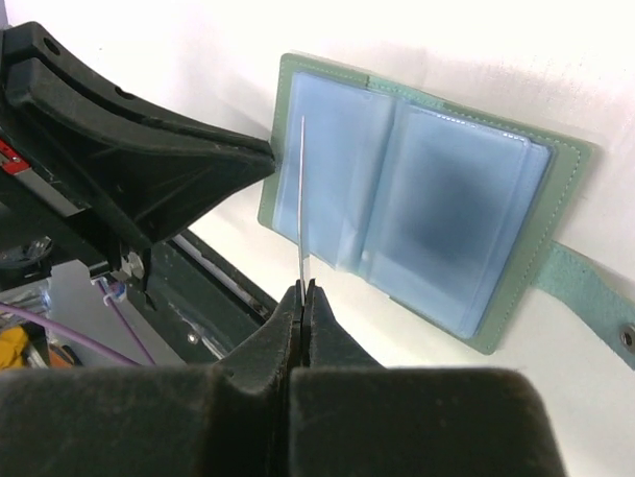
> What's the depth of the spot at column 517, row 263 in this frame in mm? Tell me briefly.
Maybe 171 millimeters.
> The spot at column 343, row 55 is how far from the spot at column 391, row 163 in mm? Tell me briefly.
Roughly 60 millimeters.
> I'd like the distance from the camera to the spot at column 343, row 55. Report lengths in mm. Tell me briefly.
203 millimeters.
> Camera-to-spot at column 198, row 135 range in mm? Tell me briefly.
Maybe 207 millimeters.
> For the log: distance between the spot at column 254, row 39 and the spot at column 517, row 263 in mm? Tell me briefly.
Approximately 189 millimeters.
> how far apart the spot at column 198, row 135 and the spot at column 356, row 335
Report lengths in mm. Answer in a sentence.
The distance is about 147 millimeters.
